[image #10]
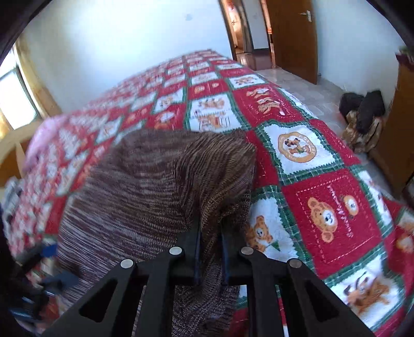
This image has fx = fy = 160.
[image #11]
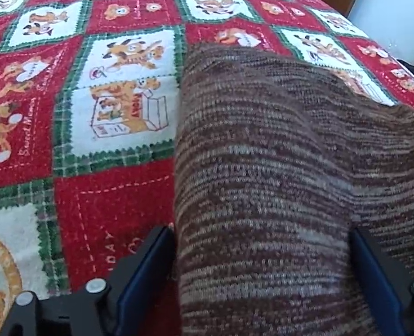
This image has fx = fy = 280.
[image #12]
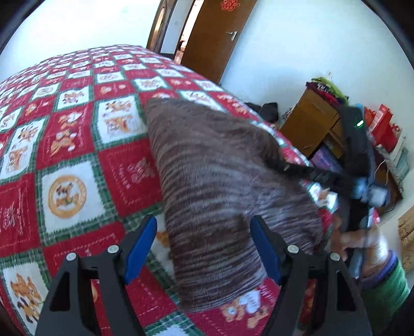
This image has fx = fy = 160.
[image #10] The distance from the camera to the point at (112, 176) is 15.4 cm.
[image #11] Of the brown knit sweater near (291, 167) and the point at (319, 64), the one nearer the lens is the brown knit sweater near (291, 167).
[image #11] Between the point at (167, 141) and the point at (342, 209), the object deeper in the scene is the point at (167, 141).
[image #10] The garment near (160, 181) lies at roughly 13.6 cm from the camera.
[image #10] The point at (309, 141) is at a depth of 16.5 cm.
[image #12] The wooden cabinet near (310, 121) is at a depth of 90.6 cm.
